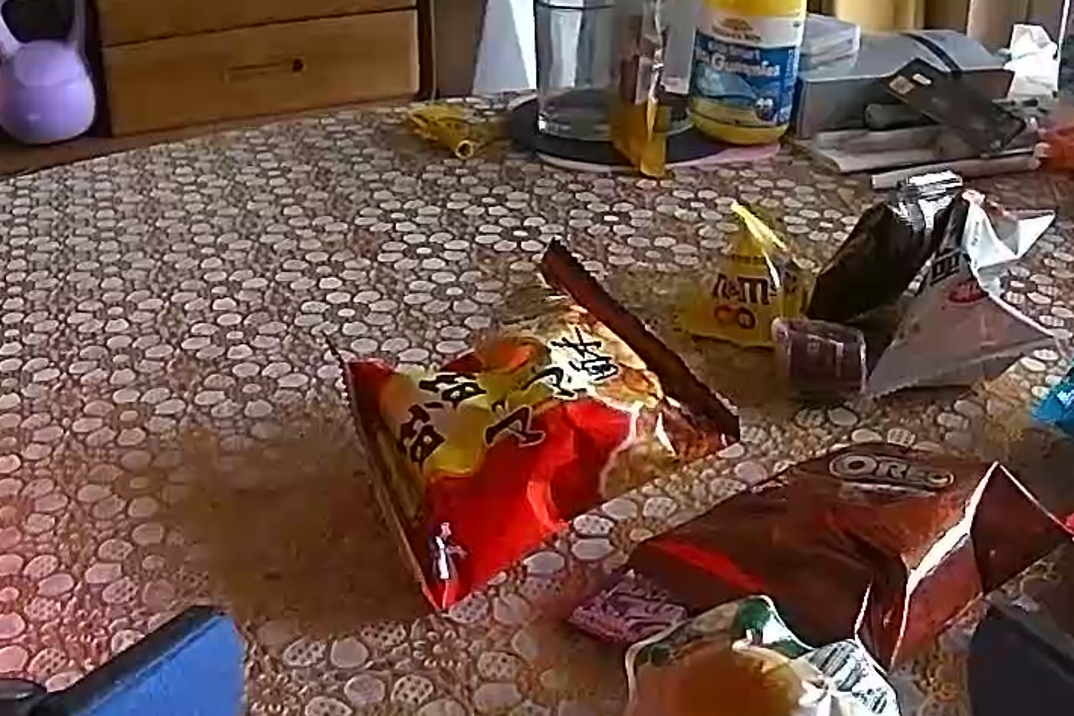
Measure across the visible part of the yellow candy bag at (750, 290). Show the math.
Actual size ≈ 4.7 cm
Opposite edges: (723, 340), (781, 236)
Apparent size = sqrt((781 - 723)^2 + (340 - 236)^2) = 119 px
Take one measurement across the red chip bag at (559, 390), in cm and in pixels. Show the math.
Actual size ≈ 9.6 cm
Opposite edges: (382, 494), (655, 335)
Apparent size = sqrt((655 - 382)^2 + (494 - 335)^2) = 316 px
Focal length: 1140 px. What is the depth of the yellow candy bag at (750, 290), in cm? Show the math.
Distance = focal length * actual size / apparent size = 1140 * 4.7 / 119 = 45.0 cm
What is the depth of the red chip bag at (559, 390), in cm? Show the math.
Distance = focal length * actual size / apparent size = 1140 * 9.6 / 316 = 34.6 cm
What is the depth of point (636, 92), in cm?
59.7
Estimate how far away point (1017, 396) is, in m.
0.414
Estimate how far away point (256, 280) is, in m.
0.488
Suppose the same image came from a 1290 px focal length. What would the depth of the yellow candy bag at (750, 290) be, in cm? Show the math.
Distance = focal length * actual size / apparent size = 1290 * 4.7 / 119 = 50.9 cm
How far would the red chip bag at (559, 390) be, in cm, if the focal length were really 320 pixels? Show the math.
Distance = focal length * actual size / apparent size = 320 * 9.6 / 316 = 9.7 cm
